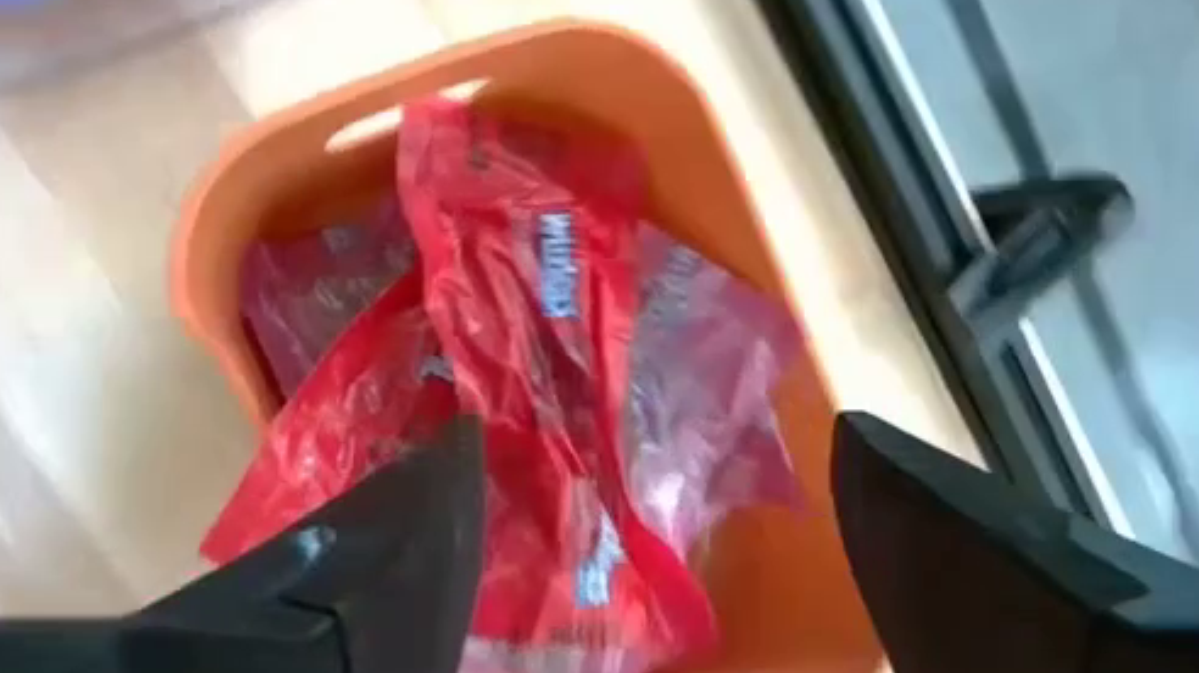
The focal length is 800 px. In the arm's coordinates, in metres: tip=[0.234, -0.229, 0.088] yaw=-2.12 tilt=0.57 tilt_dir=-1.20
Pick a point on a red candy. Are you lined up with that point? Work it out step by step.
Red candy: at (537, 398)
Going straight down, the gripper lands at: (571, 434)
Gap right in the picture ≈ -0.007 m
Gap up in the picture ≈ 0.007 m
Picture right, in the arm's axes = (cos(yaw), sin(yaw)) = (cos(-2.12), sin(-2.12)) = (-0.522, -0.853)
Picture up, in the arm's axes = (-sin(yaw), cos(yaw)) = (0.853, -0.522)
Move = gap right · picture right + gap up · picture up = -0.007 · (-0.522, -0.853) + 0.007 · (0.853, -0.522) = (0.010, 0.002) m
Target = tip + move = (0.234, -0.229) + (0.010, 0.002) = (0.244, -0.227) m
Distance to move = √(0.010² + 0.002²) = 0.010 m
Lined up (within 0.02 m)? 0.010 < 0.02, so yes
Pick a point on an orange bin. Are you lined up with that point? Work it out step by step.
Orange bin: at (220, 206)
Going straight down, the gripper lands at: (571, 434)
Gap right in the picture ≈ -0.063 m
Gap up in the picture ≈ 0.039 m
Picture right, in the arm's axes = (cos(yaw), sin(yaw)) = (cos(-2.12), sin(-2.12)) = (-0.522, -0.853)
Picture up, in the arm's axes = (-sin(yaw), cos(yaw)) = (0.853, -0.522)
Move = gap right · picture right + gap up · picture up = -0.063 · (-0.522, -0.853) + 0.039 · (0.853, -0.522) = (0.066, 0.033) m
Target = tip + move = (0.234, -0.229) + (0.066, 0.033) = (0.300, -0.196) m
Distance to move = √(0.066² + 0.033²) = 0.074 m
Lined up (within 0.02 m)? 0.074 ≥ 0.02, so no
